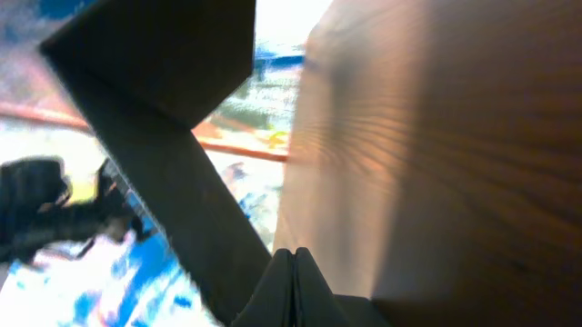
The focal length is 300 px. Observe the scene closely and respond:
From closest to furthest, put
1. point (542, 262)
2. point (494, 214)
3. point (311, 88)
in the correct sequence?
point (542, 262), point (494, 214), point (311, 88)

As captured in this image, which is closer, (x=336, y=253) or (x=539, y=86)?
(x=539, y=86)

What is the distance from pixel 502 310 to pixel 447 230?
57 millimetres

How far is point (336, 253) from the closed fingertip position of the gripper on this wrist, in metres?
0.33

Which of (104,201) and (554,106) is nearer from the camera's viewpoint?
(554,106)

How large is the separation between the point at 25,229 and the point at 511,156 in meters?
0.54

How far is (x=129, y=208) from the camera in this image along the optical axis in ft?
1.38

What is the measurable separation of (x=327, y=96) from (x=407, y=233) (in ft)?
1.17

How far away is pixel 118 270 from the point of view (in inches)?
36.57

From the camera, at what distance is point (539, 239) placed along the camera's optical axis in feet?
0.46

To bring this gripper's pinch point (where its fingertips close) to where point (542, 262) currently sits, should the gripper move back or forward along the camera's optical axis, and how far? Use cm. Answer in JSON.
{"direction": "forward", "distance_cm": 4.3}

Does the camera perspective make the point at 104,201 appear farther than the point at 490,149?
Yes

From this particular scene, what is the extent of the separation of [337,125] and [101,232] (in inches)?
15.15

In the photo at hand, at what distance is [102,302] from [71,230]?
0.70 m

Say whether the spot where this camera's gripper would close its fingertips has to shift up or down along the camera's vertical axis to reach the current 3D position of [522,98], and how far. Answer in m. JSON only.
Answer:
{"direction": "up", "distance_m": 0.070}

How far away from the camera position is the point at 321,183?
51.7 centimetres

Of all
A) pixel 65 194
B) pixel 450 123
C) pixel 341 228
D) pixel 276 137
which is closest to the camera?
pixel 450 123

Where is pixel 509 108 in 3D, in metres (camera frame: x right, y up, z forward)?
(0.126, 0.031, 0.166)

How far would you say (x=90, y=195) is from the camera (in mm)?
424

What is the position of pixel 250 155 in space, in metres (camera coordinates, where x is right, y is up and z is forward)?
(-0.121, 0.021, 0.944)

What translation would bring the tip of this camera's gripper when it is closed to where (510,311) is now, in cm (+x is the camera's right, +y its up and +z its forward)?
(11.4, -4.2, 5.5)

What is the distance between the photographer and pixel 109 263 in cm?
92.3

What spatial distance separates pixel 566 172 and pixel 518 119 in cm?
3.8

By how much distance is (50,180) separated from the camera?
16.49 inches

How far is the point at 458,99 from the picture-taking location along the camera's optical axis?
208mm

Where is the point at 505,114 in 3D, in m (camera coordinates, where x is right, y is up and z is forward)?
(0.125, 0.027, 0.168)

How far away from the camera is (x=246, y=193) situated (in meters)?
0.96
